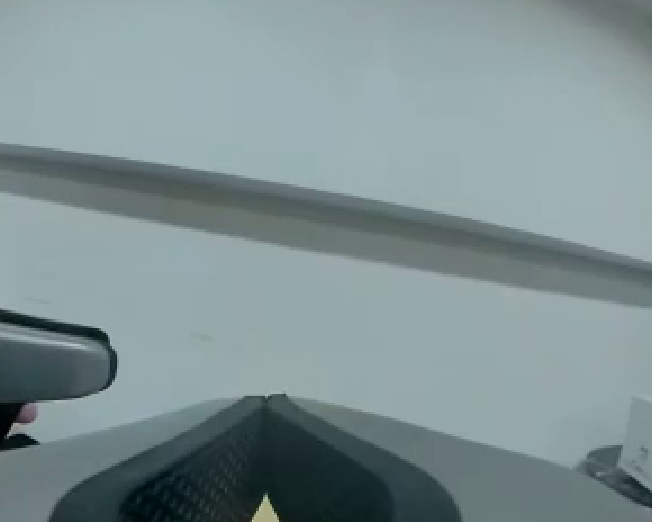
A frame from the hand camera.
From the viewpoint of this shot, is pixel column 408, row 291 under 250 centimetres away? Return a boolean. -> true
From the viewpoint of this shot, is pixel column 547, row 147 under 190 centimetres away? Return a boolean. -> true
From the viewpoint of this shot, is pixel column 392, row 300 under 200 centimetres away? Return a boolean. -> true
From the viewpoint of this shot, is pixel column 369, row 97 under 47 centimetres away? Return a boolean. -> false
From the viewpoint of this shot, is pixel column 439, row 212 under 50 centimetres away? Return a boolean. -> false
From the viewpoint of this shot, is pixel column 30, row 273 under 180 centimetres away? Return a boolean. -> true
